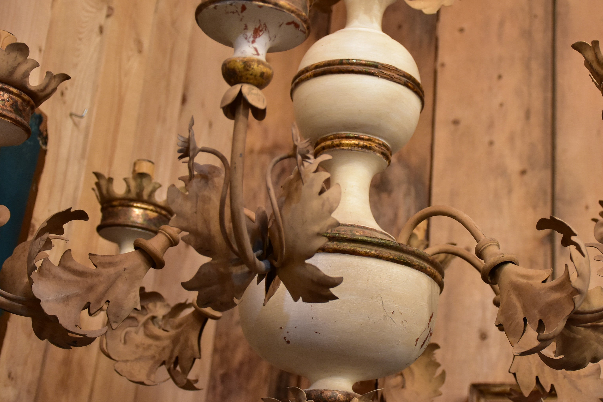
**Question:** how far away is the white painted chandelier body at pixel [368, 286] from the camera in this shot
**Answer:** Its depth is about 111.6 centimetres.

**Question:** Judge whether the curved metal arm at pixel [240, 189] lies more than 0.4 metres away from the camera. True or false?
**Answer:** true

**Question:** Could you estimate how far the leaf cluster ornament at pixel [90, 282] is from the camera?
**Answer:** 107.5 centimetres from the camera.

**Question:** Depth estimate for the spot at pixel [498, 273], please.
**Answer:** That's 114.7 centimetres.

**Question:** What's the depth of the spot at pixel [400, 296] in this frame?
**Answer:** Depth: 112.9 centimetres.

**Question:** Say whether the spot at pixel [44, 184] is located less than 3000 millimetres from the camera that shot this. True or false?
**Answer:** true

